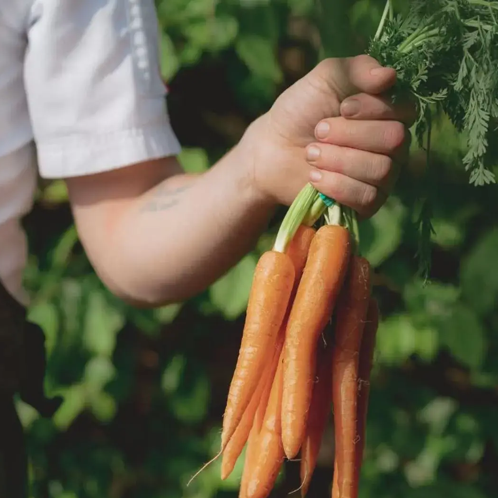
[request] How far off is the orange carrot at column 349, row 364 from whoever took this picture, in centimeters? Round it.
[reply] ~89 centimeters
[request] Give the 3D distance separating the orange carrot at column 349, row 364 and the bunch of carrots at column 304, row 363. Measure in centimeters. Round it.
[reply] ~3 centimeters
